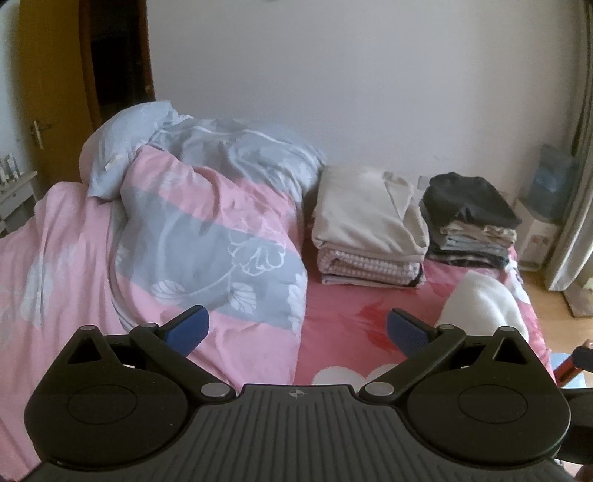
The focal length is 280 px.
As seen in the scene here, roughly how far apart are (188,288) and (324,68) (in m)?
1.203

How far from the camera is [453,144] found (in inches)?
46.13

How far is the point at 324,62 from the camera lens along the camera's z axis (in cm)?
109.5

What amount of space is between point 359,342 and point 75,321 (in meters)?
0.461

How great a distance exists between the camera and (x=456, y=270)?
592 millimetres

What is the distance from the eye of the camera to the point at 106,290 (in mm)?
313

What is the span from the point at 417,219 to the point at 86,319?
1.939ft

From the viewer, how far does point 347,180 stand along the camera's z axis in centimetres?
57.3

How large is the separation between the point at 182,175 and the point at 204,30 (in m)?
1.279

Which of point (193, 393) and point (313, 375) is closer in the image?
point (193, 393)

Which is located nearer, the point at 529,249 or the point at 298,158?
the point at 298,158

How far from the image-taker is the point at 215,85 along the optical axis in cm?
128.5

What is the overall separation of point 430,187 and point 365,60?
80.6 centimetres

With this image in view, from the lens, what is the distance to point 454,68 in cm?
94.0

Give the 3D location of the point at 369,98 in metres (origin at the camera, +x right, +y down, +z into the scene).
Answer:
(0.345, -0.693, 1.151)

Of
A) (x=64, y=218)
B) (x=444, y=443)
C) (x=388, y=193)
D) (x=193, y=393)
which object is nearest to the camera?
(x=444, y=443)

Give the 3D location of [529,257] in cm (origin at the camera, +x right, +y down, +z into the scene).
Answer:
(136.2, 6.7, 120.5)

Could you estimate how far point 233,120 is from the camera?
587mm

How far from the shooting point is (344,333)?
1.613ft

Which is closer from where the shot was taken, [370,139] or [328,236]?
[328,236]

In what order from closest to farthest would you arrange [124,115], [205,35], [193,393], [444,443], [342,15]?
[444,443] < [193,393] < [124,115] < [342,15] < [205,35]

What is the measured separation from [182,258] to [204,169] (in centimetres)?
19.6

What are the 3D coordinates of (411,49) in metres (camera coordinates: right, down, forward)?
(0.521, -0.882, 0.950)
